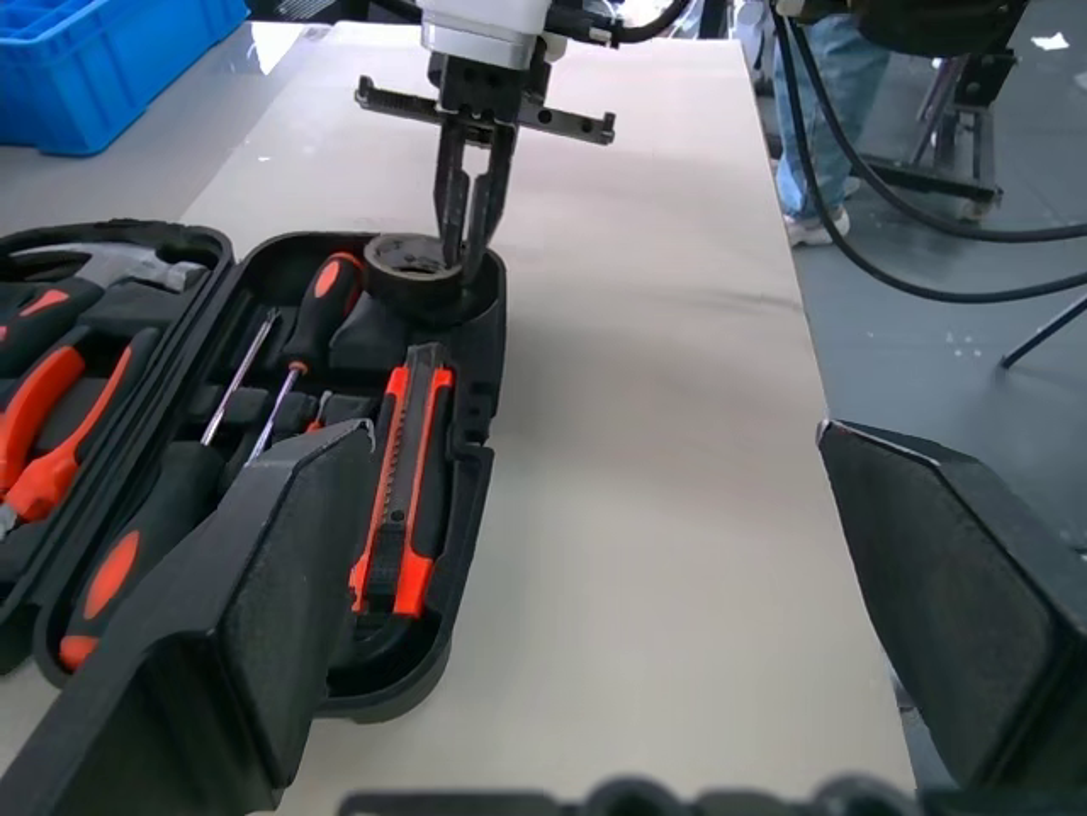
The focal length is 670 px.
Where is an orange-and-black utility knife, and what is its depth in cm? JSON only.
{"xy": [391, 577], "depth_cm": 23.9}
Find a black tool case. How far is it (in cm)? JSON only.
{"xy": [228, 629], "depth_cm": 6.0}
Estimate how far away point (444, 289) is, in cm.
32.3
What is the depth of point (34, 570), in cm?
23.1
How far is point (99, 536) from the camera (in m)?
0.241
